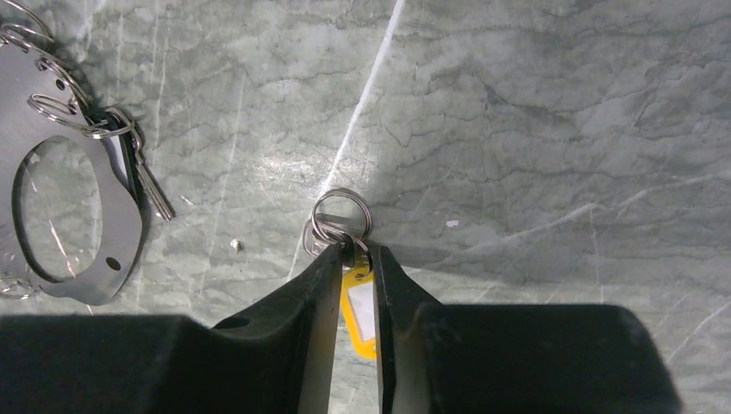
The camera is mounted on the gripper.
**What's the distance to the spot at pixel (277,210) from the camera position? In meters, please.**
roughly 0.157 meters

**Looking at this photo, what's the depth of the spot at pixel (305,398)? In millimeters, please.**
roughly 73 millimeters

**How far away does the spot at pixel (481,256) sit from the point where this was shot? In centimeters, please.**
roughly 14.2 centimeters

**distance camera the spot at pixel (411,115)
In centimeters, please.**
roughly 12.4 centimeters

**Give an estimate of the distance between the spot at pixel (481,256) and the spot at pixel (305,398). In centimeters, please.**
roughly 9.0 centimeters

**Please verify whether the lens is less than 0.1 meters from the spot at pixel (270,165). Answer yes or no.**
no

